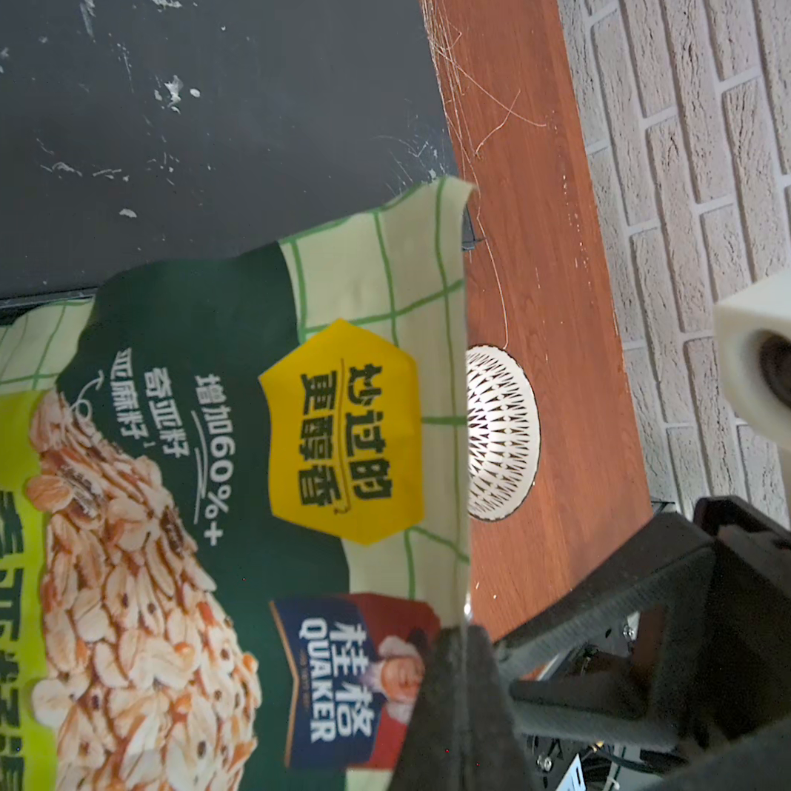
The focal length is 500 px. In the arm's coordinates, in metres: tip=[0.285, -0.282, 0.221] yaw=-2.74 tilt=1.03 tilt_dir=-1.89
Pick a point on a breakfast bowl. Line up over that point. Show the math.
Breakfast bowl: at (506, 432)
Spot straight below the gripper: (418, 630)
Gap right in the image ≈ 0.234 m
Gap up in the image ≈ 0.065 m
Image right, in the arm's axes = (cos(yaw), sin(yaw)) = (cos(-2.74), sin(-2.74)) = (-0.920, -0.391)
Image up, in the arm's axes = (-sin(yaw), cos(yaw)) = (0.391, -0.920)
Move = gap right × image right + gap up × image up = 0.234 × (-0.920, -0.391) + 0.065 × (0.391, -0.920) = (-0.190, -0.151) m
New position = tip + move = (0.285, -0.282) + (-0.190, -0.151) = (0.095, -0.433) m
Length of the move = √((-0.190)² + (-0.151)²) = 0.243 m
Lined up to begin with (within 0.02 m)? 0.243 ≥ 0.02, so no
